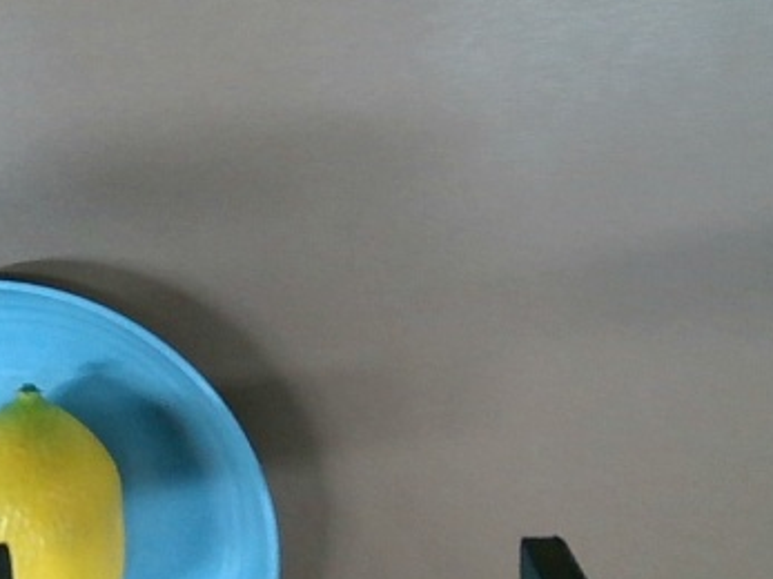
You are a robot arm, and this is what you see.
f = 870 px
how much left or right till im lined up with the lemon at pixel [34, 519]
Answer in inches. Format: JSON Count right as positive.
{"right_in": -3.1}
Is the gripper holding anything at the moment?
No, nothing visible
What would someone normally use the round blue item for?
Holding or serving food
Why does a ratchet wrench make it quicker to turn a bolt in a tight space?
It turns the bolt in one direction and swings back freely, so you needn't lift it off and reposition it.
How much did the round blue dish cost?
I can't tell the price of the dish from a photo.
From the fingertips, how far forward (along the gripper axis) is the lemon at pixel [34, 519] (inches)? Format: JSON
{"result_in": 3.9}
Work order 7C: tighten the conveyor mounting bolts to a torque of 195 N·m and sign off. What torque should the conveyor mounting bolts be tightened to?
195 N·m
